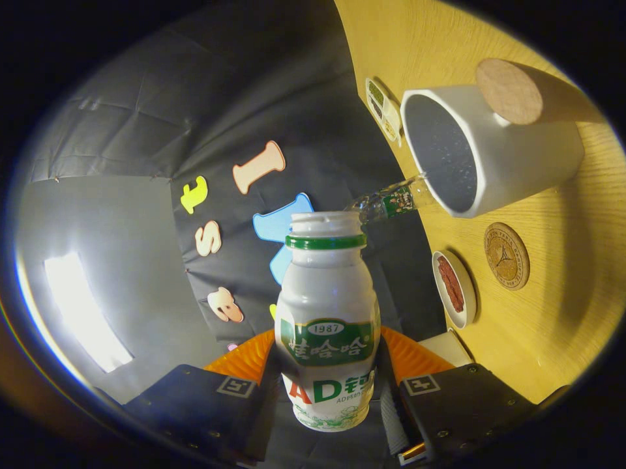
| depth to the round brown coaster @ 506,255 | 148 millimeters. |
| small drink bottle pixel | 327,320 |
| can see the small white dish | Yes. |
